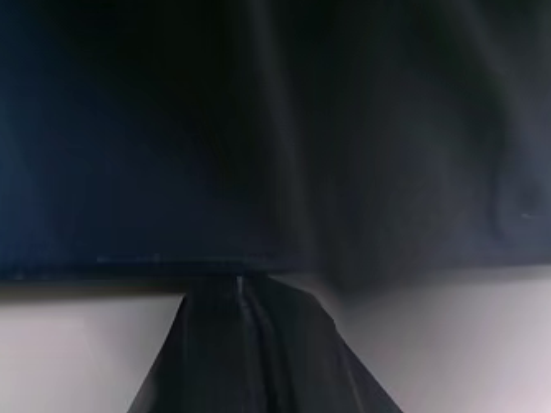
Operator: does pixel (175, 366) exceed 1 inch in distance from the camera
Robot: Yes
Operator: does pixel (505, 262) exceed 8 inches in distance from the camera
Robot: No
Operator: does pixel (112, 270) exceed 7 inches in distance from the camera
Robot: No
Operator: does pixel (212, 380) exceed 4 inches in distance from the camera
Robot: No
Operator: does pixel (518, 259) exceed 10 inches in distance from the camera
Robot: No
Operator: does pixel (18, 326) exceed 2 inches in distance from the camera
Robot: Yes
